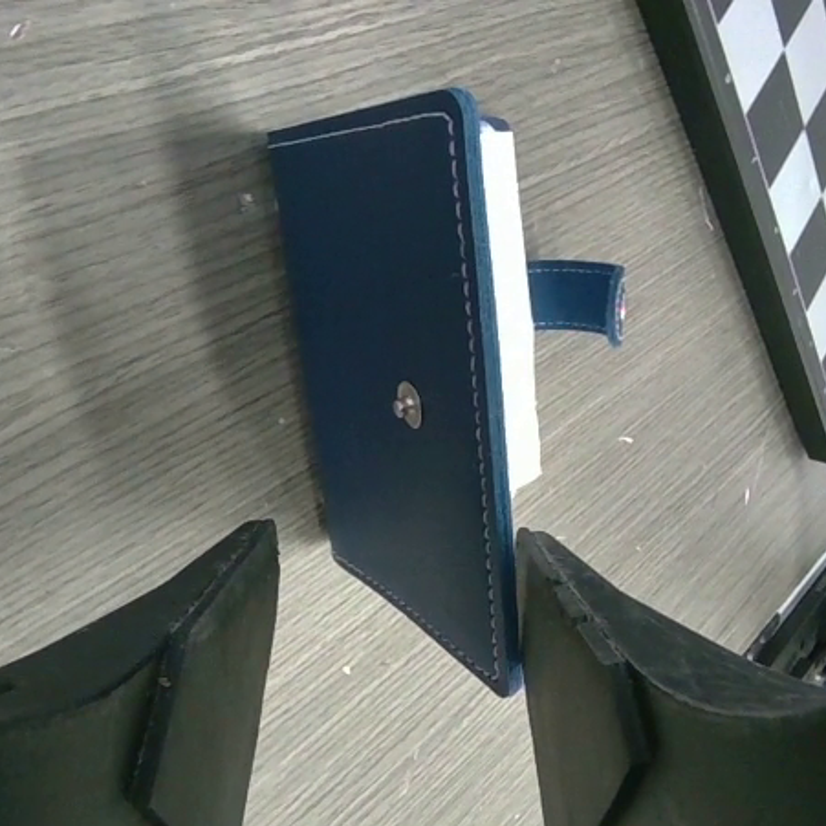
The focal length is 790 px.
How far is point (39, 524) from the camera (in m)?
0.16
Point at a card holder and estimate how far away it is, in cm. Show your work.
Position in the image: (425, 303)
Endpoints: (427, 94), (517, 690)
Size in pixels = sqrt((517 - 427)**2 + (690 - 94)**2) = 603 px
Physical size ~ 10.4 cm
Distance = focal length * physical size / size in pixels = 790 * 10.4 / 603 = 13.6 cm
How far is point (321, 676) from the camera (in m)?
0.22
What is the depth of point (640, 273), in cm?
29.1
